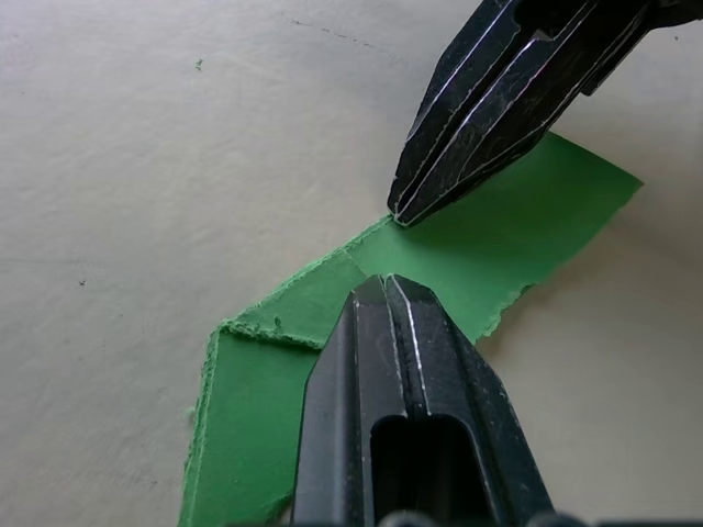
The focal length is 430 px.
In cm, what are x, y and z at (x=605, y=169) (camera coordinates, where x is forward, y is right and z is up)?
(14.1, 8.4, 3.0)

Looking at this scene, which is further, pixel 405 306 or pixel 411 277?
pixel 411 277

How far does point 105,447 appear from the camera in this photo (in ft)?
0.28

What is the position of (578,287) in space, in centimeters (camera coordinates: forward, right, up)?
(12.1, 6.4, -0.7)

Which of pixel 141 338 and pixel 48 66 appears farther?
pixel 48 66

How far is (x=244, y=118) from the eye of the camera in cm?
13.5

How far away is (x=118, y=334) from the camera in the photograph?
0.317 feet

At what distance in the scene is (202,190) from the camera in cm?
12.0

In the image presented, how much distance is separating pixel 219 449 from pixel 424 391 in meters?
0.05

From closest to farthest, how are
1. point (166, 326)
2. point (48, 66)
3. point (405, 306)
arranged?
1. point (405, 306)
2. point (166, 326)
3. point (48, 66)

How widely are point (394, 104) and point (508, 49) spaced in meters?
0.05

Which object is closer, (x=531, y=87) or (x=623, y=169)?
(x=531, y=87)

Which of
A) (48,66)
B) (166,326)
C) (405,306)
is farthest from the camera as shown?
(48,66)

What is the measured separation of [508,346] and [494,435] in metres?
0.06

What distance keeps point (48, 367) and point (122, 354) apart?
0.01 m

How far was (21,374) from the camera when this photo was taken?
90mm

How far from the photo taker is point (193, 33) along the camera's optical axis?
15.2 cm

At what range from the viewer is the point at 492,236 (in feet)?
0.40

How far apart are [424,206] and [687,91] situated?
0.14 metres

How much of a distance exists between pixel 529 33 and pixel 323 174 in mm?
65

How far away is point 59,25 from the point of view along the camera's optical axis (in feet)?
0.47

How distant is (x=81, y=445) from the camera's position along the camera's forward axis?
0.279 ft

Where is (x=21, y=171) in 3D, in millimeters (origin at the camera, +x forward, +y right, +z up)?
(113, -88, 24)
